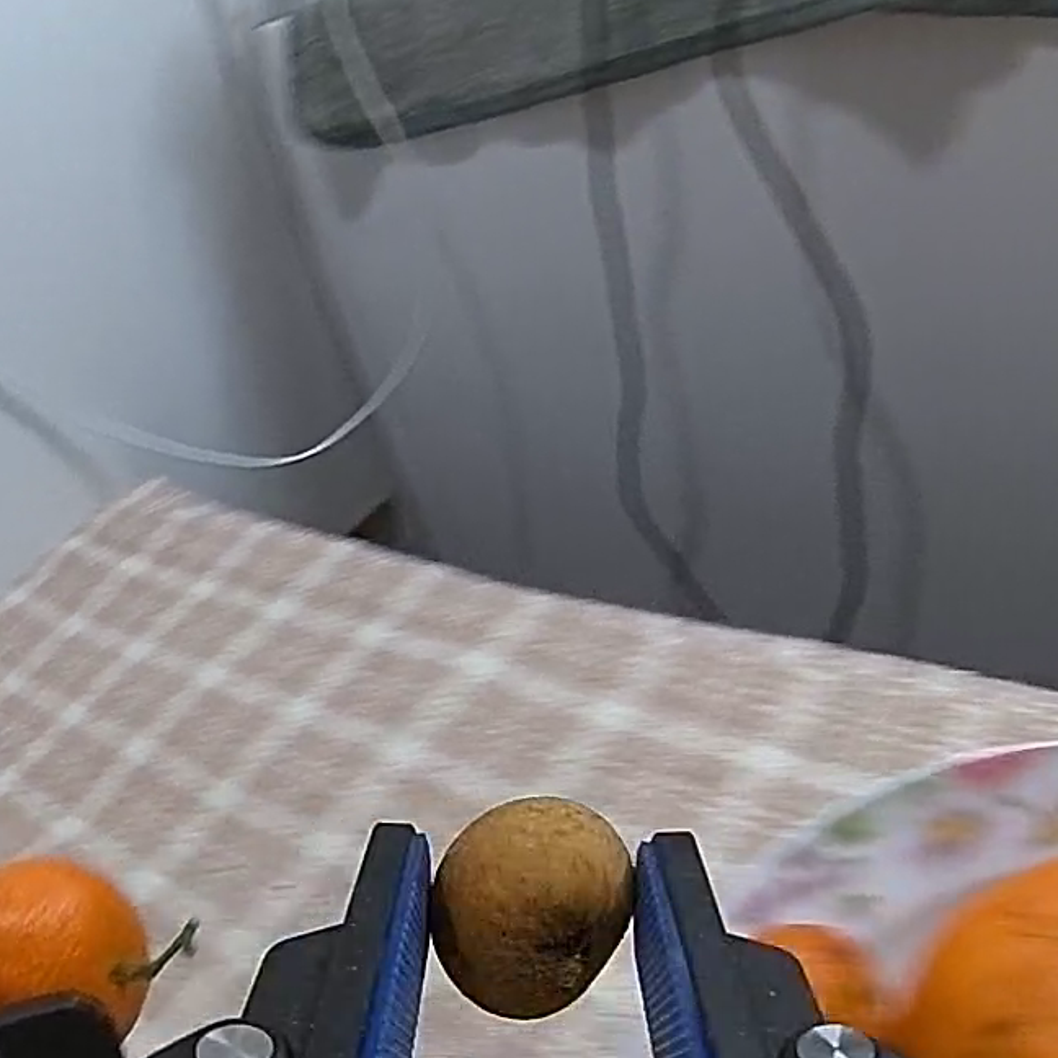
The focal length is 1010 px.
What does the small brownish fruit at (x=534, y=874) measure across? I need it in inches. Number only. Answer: 0.9
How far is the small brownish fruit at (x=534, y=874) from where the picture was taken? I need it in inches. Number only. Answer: 4.4
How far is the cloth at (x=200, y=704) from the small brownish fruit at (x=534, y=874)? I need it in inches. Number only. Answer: 10.0
